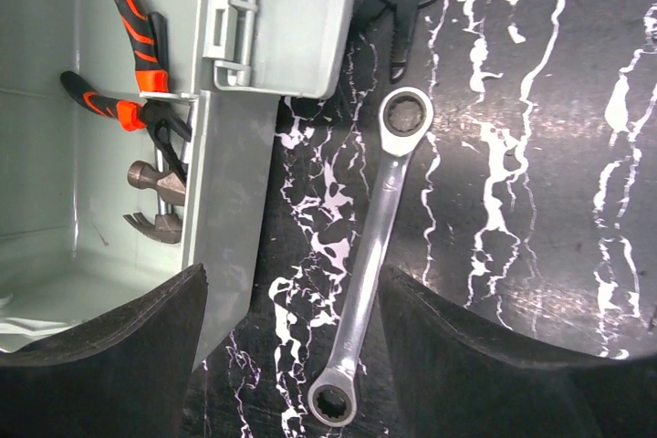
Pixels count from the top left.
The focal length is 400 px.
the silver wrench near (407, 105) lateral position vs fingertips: 77 millimetres right
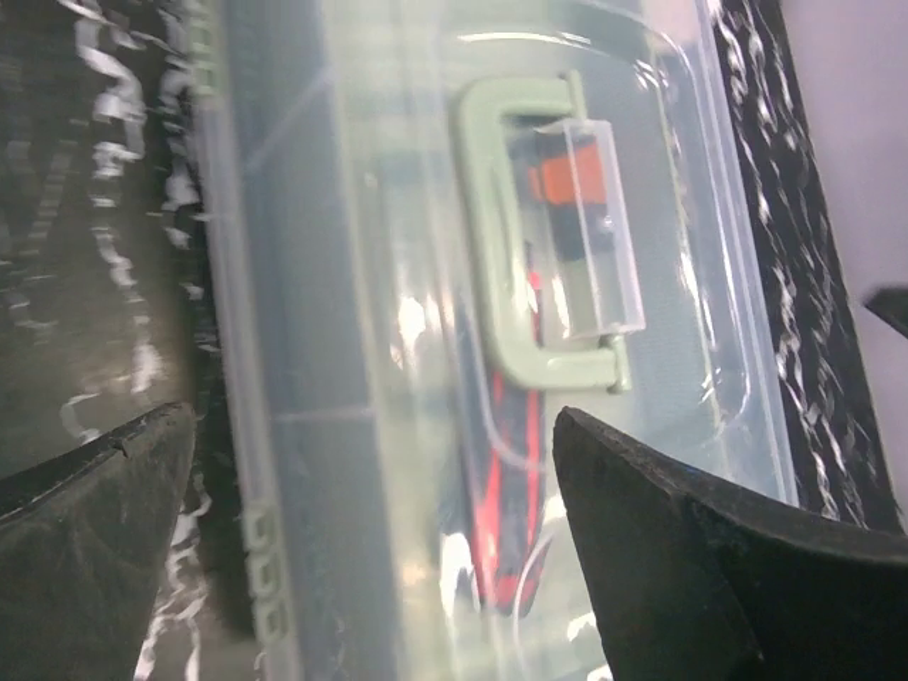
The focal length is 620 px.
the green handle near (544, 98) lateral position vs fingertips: 63 millimetres right
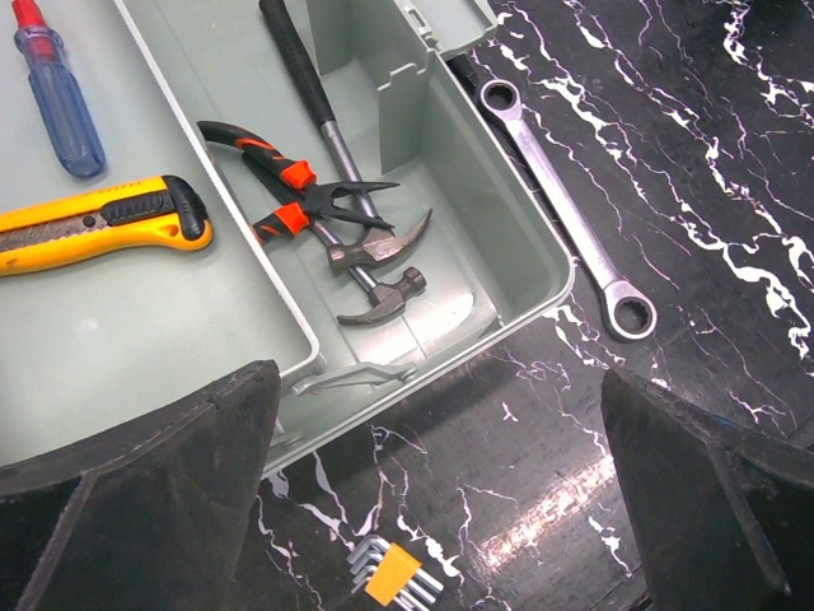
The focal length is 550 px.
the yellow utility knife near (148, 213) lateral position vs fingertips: 134 millimetres left
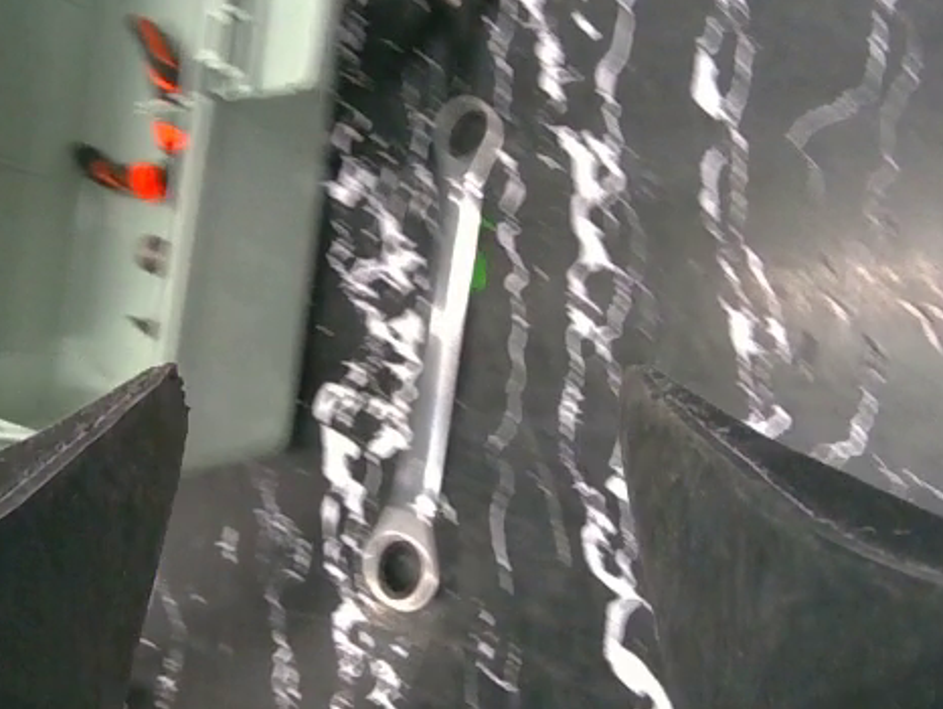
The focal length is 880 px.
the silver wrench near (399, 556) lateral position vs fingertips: 4 millimetres right
